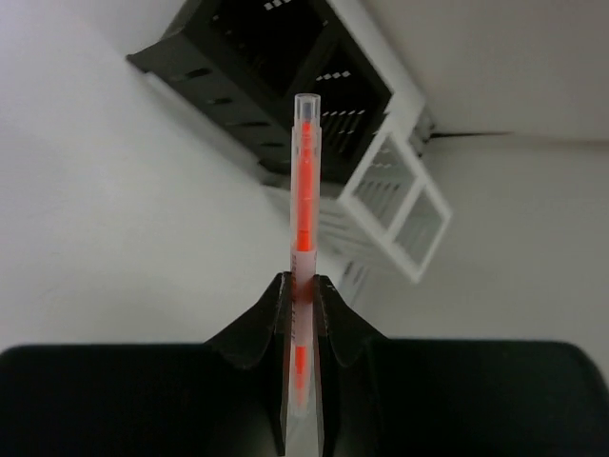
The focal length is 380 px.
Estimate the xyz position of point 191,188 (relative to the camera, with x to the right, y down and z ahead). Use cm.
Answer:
(-11.3, -3.9, 38.6)

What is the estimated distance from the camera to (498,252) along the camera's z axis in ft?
1.80

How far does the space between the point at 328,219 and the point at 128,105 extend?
0.772 feet

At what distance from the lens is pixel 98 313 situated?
0.36 metres

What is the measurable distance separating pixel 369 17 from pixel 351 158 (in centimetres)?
25.5

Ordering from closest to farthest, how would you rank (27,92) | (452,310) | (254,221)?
(27,92) → (254,221) → (452,310)

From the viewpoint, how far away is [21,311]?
317mm

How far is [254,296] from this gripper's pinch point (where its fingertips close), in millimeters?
327

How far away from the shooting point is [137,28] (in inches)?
12.82

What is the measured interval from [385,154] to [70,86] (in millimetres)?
306

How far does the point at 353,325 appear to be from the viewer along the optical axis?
89 millimetres

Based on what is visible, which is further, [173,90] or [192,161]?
[192,161]

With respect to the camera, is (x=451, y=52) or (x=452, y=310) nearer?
(x=451, y=52)

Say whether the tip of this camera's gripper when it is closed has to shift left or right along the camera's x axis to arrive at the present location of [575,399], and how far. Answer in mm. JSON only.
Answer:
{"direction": "right", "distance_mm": 22}

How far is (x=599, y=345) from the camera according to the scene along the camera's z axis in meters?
0.43

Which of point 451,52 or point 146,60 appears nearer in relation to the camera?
point 146,60

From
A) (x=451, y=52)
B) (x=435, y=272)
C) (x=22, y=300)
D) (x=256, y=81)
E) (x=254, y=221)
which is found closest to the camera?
(x=256, y=81)

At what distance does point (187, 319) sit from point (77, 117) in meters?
0.23

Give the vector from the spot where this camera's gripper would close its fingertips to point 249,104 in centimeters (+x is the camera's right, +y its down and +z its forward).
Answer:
(-4.1, -11.8, 14.8)

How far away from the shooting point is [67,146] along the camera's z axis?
31.2cm

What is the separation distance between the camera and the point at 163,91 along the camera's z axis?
34.9 cm

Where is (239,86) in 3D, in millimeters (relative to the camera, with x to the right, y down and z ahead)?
(-46, -104, 276)

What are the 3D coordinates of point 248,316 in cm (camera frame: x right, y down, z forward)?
(-1.3, 2.3, 9.6)

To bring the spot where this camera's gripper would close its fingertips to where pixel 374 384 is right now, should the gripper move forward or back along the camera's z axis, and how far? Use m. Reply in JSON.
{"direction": "back", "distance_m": 0.110}

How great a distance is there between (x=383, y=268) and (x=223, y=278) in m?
0.21

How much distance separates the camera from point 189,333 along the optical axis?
0.42 m

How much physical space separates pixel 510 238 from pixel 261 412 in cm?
57.6
